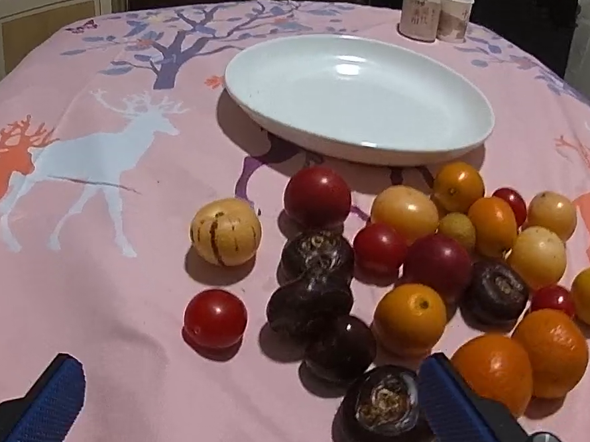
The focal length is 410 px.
### will need to grip the striped yellow fruit near (224, 228), how wide is it
Measure in inches.
~1.5 inches.

